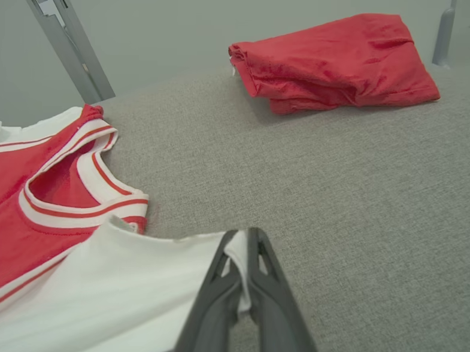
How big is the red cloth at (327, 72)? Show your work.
Actual size ≈ 15.7 cm
Endpoints: (248, 91), (417, 52)
Size in the image = √((417 − 248)² + (91 − 52)²) = 173 px
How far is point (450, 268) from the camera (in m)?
0.159
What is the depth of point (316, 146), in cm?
23.9
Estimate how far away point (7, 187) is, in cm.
25.2
